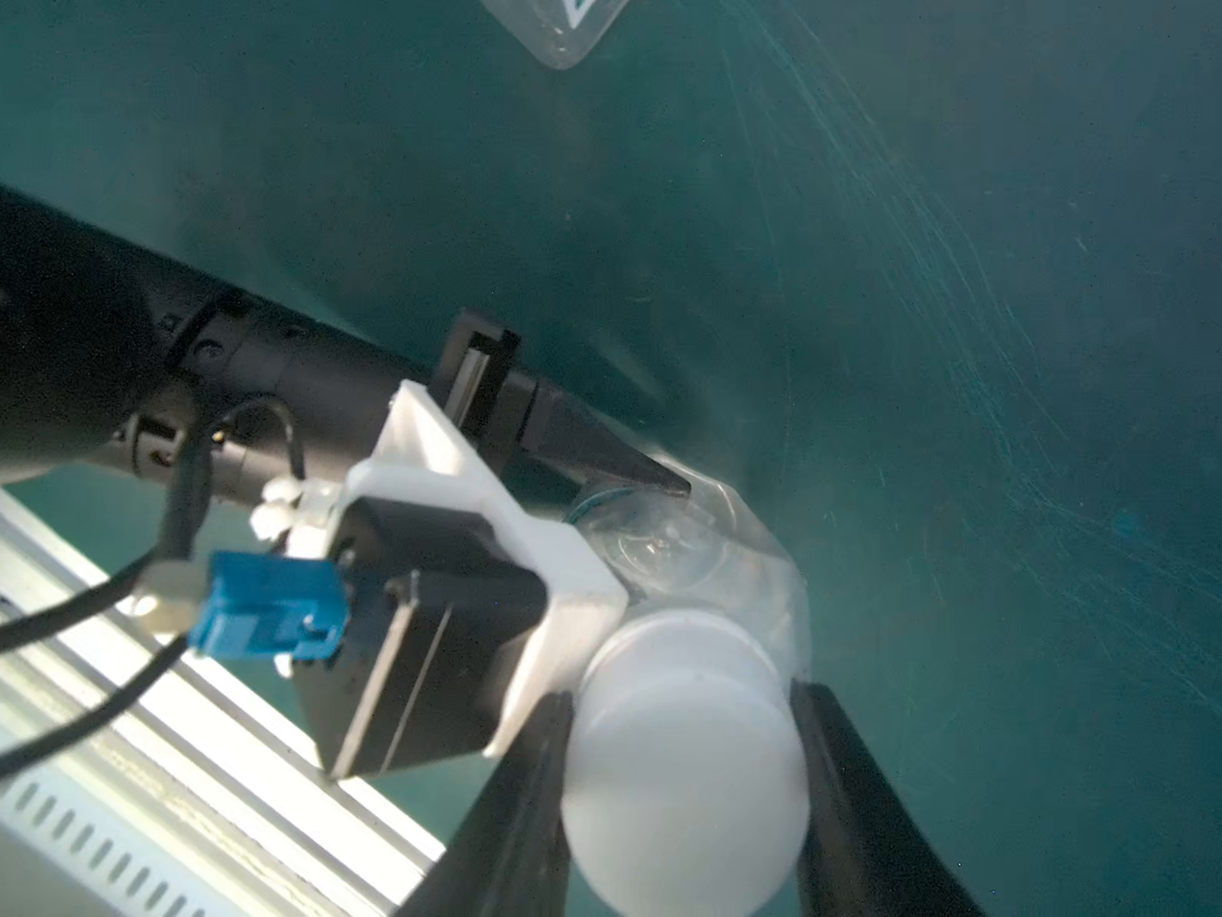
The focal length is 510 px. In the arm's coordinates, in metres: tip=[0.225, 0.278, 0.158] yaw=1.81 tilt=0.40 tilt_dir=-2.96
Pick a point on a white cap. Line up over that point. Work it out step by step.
White cap: at (685, 807)
Where the gripper would land: (666, 723)
Error right in the image ~ 0.002 m
Error up in the image ~ -0.004 m
Image right, in the arm's axes = (cos(yaw), sin(yaw)) = (cos(1.81), sin(1.81)) = (-0.237, 0.972)
Image up, in the arm's axes = (-sin(yaw), cos(yaw)) = (-0.972, -0.237)
Move = error right * image right + error up * image up = 0.002 * (-0.237, 0.972) + (-0.004) * (-0.972, -0.237) = (0.003, 0.003) m
New position = tip + move = (0.225, 0.278) + (0.003, 0.003) = (0.228, 0.281) m
Length of the move = sqrt(0.003**2 + 0.003**2) = 0.004 m
Lined up before moving (within 0.02 m)? 0.004 < 0.02, so yes
